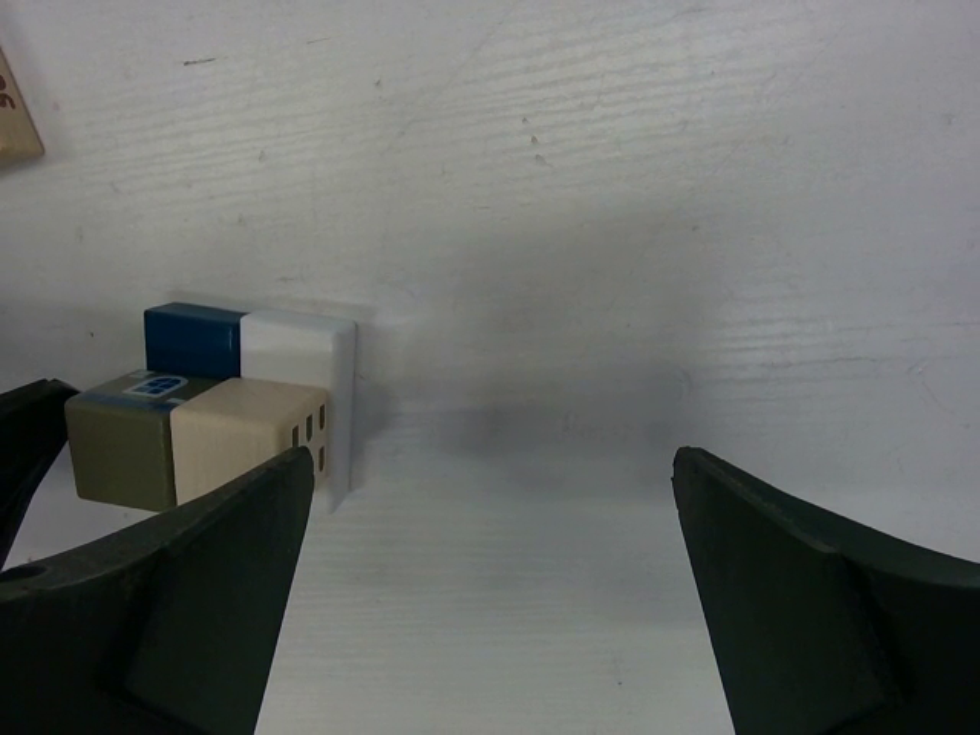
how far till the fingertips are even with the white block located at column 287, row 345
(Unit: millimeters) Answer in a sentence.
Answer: Projected onto the approach axis, the distance from the fingertips to the white block located at column 287, row 345 comes to 33 millimeters.
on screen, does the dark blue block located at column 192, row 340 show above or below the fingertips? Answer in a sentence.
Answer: The dark blue block located at column 192, row 340 appears above the fingertips in the photo.
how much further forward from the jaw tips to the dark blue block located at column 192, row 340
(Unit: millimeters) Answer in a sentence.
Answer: Counting only the direction the gripper points, the dark blue block located at column 192, row 340 is ahead of the jaw tips by 36 millimeters.
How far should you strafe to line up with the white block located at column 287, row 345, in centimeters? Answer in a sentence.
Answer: The horizontal offset in the image from the tool tip to the white block located at column 287, row 345 is 5.9 centimeters to the left.
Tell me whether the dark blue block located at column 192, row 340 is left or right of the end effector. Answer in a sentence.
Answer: Aligning the TCP with the dark blue block located at column 192, row 340 requires a shift to the left.
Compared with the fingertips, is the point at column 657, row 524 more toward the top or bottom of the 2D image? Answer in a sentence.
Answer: The point at column 657, row 524 is nearer the bottom of the 2D image than the fingertips.
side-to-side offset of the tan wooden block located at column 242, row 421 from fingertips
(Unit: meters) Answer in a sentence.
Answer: The arm's lateral step to align the jaws with the tan wooden block located at column 242, row 421 is 0.062 meters to the left.
